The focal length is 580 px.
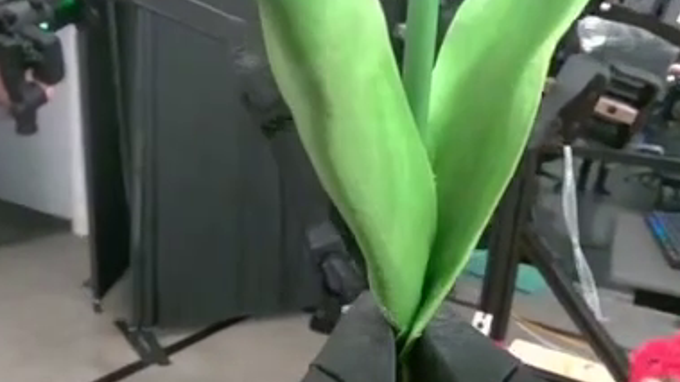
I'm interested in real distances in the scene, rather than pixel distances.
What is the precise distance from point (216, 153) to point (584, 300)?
75.97 inches

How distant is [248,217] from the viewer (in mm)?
2581

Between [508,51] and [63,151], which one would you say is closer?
[508,51]

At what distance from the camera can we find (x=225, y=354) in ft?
7.886

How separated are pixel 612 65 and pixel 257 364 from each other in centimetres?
218.3

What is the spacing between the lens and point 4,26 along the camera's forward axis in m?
0.682

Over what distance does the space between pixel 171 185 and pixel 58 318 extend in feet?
2.802

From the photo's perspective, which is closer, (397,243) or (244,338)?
(397,243)

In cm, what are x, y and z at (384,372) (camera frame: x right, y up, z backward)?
(0.6, -2.2, -7.1)

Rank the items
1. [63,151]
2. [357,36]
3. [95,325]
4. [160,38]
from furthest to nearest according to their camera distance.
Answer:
[63,151]
[95,325]
[160,38]
[357,36]

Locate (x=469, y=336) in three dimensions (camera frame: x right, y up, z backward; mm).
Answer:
(19, -21, -83)

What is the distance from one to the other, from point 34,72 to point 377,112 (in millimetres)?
742

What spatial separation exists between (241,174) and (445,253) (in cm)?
246.0

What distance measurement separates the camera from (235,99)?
2420 millimetres

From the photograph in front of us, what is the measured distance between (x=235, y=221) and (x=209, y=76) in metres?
0.632

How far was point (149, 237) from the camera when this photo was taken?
2.379 m

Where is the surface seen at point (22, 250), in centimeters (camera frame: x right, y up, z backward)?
(-183.3, -34.4, -335.3)

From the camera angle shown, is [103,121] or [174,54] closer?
[174,54]

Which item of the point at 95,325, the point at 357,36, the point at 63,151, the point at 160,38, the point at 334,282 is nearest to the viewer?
the point at 357,36

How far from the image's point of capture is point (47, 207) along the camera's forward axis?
380.4 centimetres

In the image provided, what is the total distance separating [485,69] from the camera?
93 mm

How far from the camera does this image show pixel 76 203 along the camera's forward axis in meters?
3.660

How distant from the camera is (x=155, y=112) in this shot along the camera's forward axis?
2.267 m
